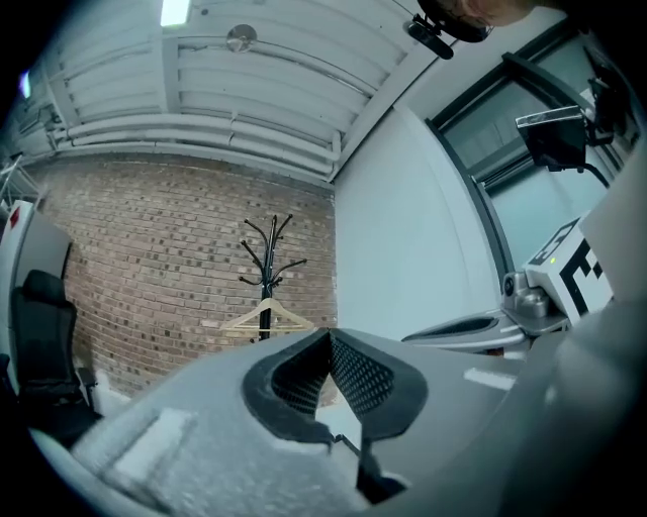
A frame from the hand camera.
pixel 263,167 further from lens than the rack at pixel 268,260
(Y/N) Y.
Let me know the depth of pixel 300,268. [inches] Approx. 48.9 inches.
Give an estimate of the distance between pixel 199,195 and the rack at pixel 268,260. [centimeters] Approx. 96.1 centimeters.
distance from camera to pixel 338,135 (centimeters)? Approx. 130.1 centimeters.
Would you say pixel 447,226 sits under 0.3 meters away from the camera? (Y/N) N.
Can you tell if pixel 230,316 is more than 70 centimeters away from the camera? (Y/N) Y.
